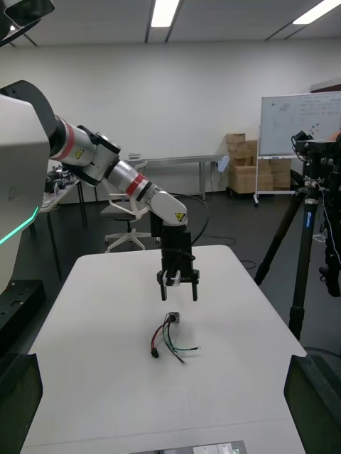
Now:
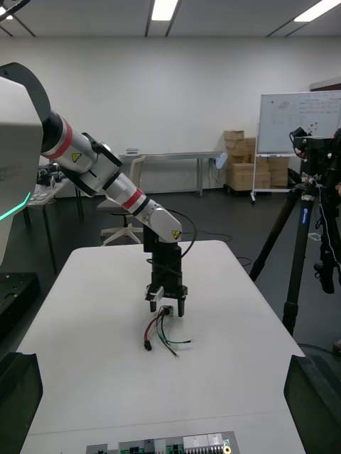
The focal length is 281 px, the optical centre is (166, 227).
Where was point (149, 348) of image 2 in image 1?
[156, 356]
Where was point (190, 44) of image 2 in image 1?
[189, 49]
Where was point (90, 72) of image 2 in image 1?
[91, 79]
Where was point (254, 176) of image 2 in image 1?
[257, 178]
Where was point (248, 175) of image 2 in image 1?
[250, 178]
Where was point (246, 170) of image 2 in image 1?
[248, 173]
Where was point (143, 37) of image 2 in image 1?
[143, 44]
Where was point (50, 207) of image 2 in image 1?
[54, 214]
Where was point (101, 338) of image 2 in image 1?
[109, 346]
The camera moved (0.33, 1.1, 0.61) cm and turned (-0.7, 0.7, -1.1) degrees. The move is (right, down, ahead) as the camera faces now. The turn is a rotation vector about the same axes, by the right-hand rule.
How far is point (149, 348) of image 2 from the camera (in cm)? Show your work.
In image 1: (156, 356)
Lens distortion: small
With the camera's turn undone = (156, 356) rotated by (0.7, -0.7, 1.1) degrees = (150, 352)
Disparity in y = 352 - 348 = 4 px, too small to triangulate
Depth ~ 70.3 cm
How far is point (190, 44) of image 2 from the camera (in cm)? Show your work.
In image 1: (189, 49)
Lens distortion: too large to triangulate
Depth ~ 464.4 cm
